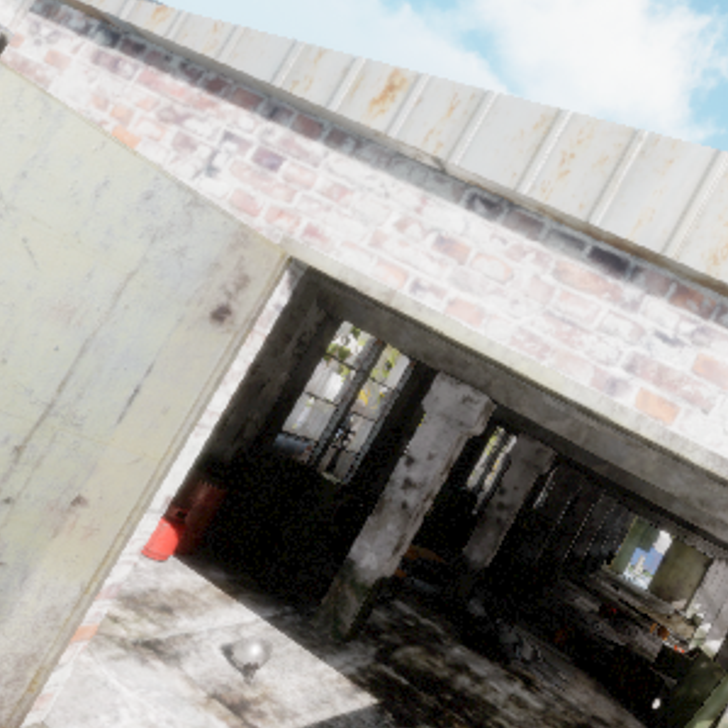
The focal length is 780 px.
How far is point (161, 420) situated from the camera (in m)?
5.71

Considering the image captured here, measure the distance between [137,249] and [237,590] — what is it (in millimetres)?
6837

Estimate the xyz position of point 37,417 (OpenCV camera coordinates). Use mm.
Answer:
(-1937, 332, 5184)

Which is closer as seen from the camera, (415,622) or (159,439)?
(159,439)

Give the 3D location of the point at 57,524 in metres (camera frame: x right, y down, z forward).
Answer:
(-1.95, 1.06, 5.51)

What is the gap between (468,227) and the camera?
542cm

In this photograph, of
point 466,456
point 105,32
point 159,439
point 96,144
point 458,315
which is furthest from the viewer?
point 466,456

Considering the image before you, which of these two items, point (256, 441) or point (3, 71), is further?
point (256, 441)

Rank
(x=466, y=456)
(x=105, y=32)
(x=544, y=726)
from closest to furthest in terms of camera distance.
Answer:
(x=105, y=32) < (x=544, y=726) < (x=466, y=456)

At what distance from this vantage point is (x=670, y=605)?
46532mm

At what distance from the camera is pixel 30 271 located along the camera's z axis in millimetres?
4867

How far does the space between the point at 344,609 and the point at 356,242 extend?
262 inches

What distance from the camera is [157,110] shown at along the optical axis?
22.0 feet

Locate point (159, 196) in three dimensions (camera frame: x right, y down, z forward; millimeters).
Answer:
(-1216, -1041, 5156)

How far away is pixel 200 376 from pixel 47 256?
4.29 ft

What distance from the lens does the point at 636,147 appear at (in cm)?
482

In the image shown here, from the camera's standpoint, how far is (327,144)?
6015mm

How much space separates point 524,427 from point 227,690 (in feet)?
32.8

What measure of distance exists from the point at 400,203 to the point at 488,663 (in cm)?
1018

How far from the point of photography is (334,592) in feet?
35.9

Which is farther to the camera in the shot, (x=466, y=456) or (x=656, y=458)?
(x=466, y=456)

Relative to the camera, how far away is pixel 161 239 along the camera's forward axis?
5.26 m

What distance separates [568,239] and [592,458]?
1156 centimetres
